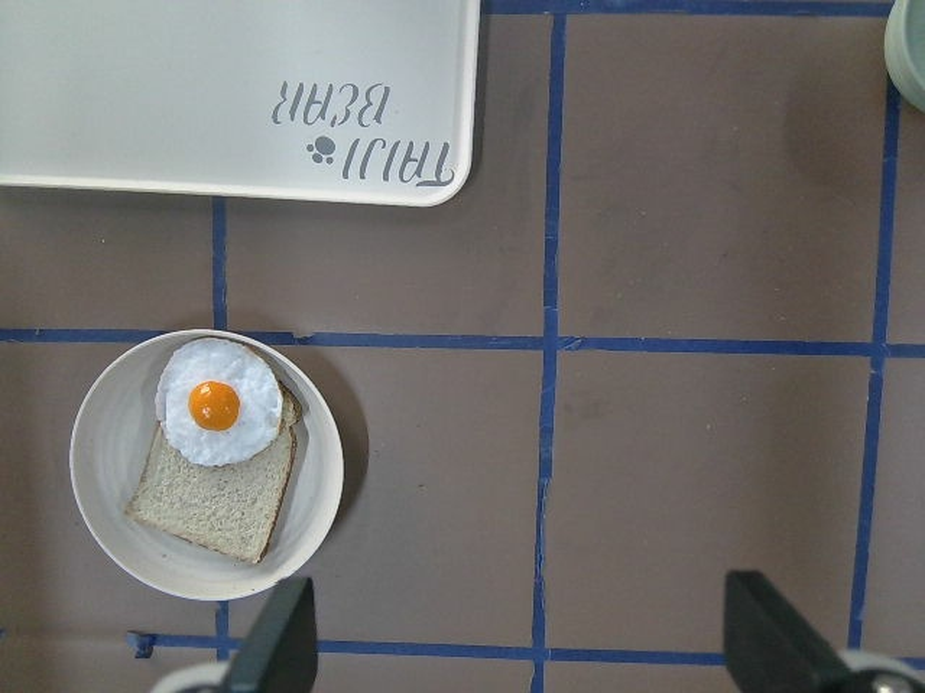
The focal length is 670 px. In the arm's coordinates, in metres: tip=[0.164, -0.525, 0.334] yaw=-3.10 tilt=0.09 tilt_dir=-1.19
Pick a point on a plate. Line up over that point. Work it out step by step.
Plate: pixel (113, 426)
Going straight down, the gripper lands at: (497, 411)
Offset right in the picture ~ -0.285 m
Offset up in the picture ~ -0.004 m
Picture right, in the arm's axes = (cos(yaw), sin(yaw)) = (cos(-3.10), sin(-3.10)) = (-0.999, -0.042)
Picture up, in the arm's axes = (-sin(yaw), cos(yaw)) = (0.042, -0.999)
Move = offset right * picture right + offset up * picture up = -0.285 * (-0.999, -0.042) + (-0.004) * (0.042, -0.999) = (0.285, 0.016) m
Goal = tip + move = (0.164, -0.525) + (0.285, 0.016) = (0.449, -0.509) m
Length of the move = sqrt(0.285**2 + 0.016**2) = 0.285 m
Lined up already (within 0.02 m)? 0.285 >= 0.02, so no
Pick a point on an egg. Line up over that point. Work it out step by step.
Egg: pixel (220, 397)
Going straight down, the gripper lands at: (497, 411)
Offset right in the picture ~ -0.195 m
Offset up in the picture ~ 0.018 m
Picture right, in the arm's axes = (cos(yaw), sin(yaw)) = (cos(-3.10), sin(-3.10)) = (-0.999, -0.042)
Picture up, in the arm's axes = (-sin(yaw), cos(yaw)) = (0.042, -0.999)
Move = offset right * picture right + offset up * picture up = -0.195 * (-0.999, -0.042) + 0.018 * (0.042, -0.999) = (0.196, -0.010) m
Goal = tip + move = (0.164, -0.525) + (0.196, -0.010) = (0.360, -0.535) m
Length of the move = sqrt(0.196**2 + (-0.010)**2) = 0.196 m
Lined up already (within 0.02 m)? 0.196 >= 0.02, so no
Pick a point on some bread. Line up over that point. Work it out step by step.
Bread: pixel (223, 508)
Going straight down, the gripper lands at: (497, 411)
Offset right in the picture ~ -0.205 m
Offset up in the picture ~ -0.067 m
Picture right, in the arm's axes = (cos(yaw), sin(yaw)) = (cos(-3.10), sin(-3.10)) = (-0.999, -0.042)
Picture up, in the arm's axes = (-sin(yaw), cos(yaw)) = (0.042, -0.999)
Move = offset right * picture right + offset up * picture up = -0.205 * (-0.999, -0.042) + (-0.067) * (0.042, -0.999) = (0.202, 0.076) m
Goal = tip + move = (0.164, -0.525) + (0.202, 0.076) = (0.366, -0.449) m
Length of the move = sqrt(0.202**2 + 0.076**2) = 0.216 m
Lined up already (within 0.02 m)? 0.216 >= 0.02, so no
